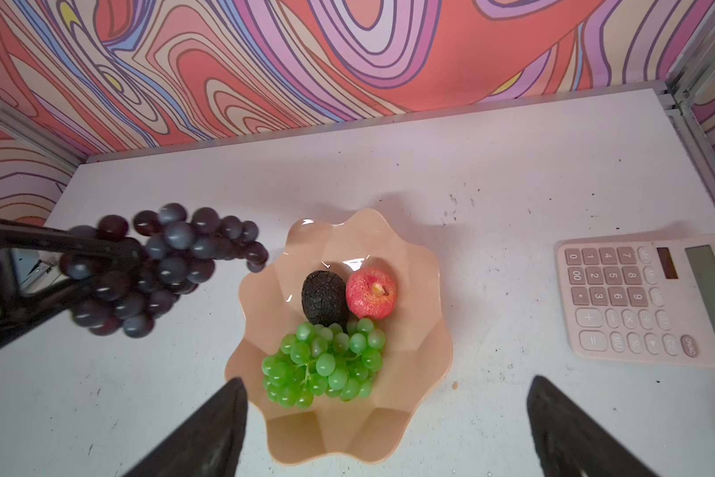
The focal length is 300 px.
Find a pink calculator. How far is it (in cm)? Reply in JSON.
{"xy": [663, 301], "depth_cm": 31.7}
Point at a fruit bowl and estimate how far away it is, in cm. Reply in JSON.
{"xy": [359, 428], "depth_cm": 30.2}
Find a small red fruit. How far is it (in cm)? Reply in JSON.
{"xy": [371, 288], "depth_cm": 34.6}
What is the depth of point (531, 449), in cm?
29.5
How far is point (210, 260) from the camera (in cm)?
23.5
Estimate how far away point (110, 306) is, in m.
0.201
